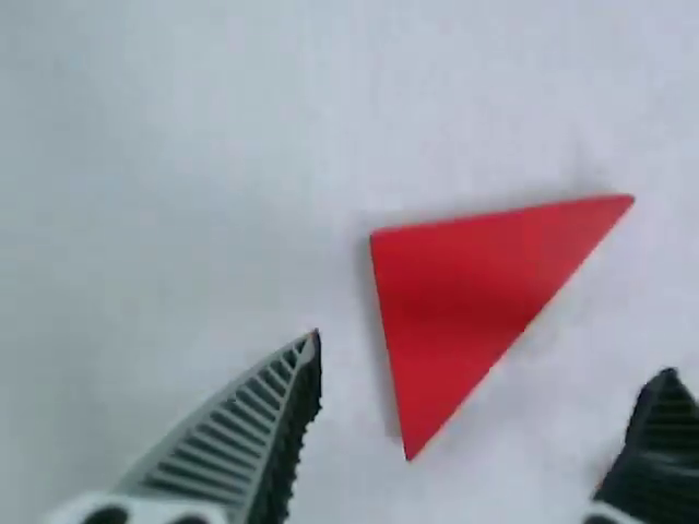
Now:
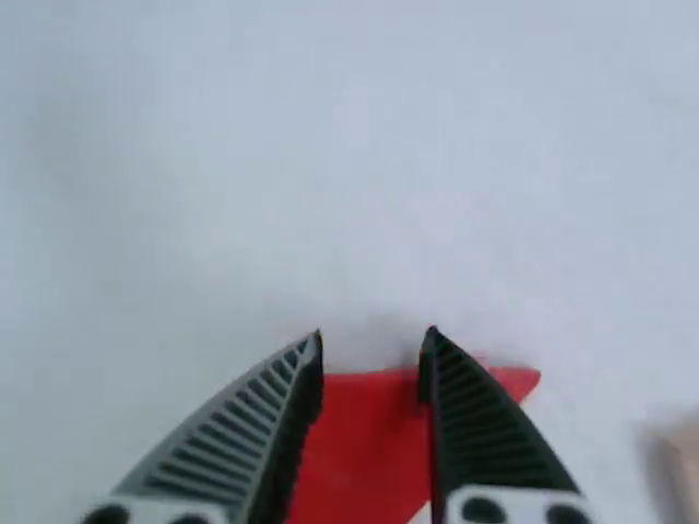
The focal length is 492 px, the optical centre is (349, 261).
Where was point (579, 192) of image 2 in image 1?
out of view
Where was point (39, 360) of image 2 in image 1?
out of view
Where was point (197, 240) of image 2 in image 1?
out of view
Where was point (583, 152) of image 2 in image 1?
out of view
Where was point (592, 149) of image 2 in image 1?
out of view
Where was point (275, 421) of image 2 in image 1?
on the gripper
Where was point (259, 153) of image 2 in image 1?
out of view
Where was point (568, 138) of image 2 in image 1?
out of view
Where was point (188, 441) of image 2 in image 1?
on the gripper
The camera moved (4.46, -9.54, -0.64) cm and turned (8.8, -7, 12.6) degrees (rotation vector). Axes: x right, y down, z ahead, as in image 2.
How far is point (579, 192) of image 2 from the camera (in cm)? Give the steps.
In image 1: out of view, so can't triangulate
Depth by eye ≈ 14.3 cm
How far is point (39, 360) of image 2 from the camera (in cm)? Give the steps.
In image 1: out of view, so can't triangulate
Depth by eye ≈ 16.4 cm
